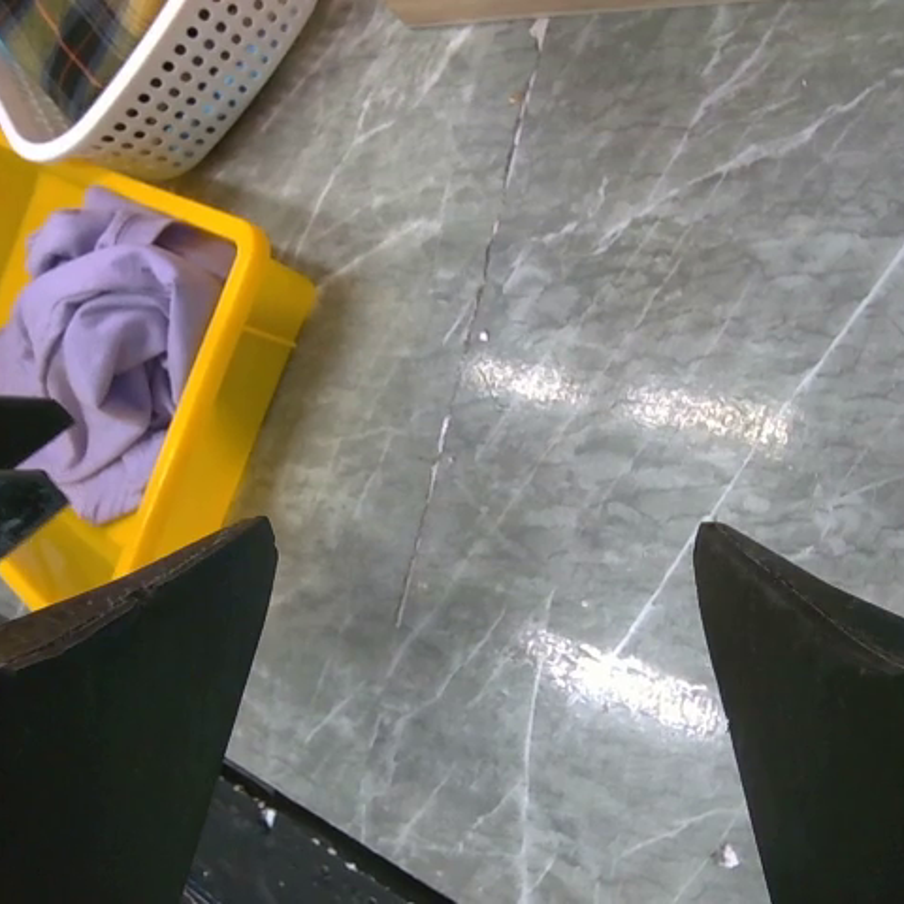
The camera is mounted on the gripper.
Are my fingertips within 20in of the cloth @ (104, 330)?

Yes

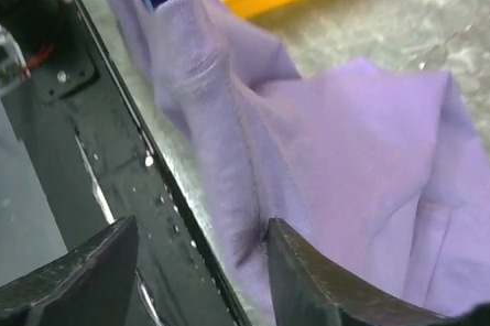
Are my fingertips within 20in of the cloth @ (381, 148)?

Yes

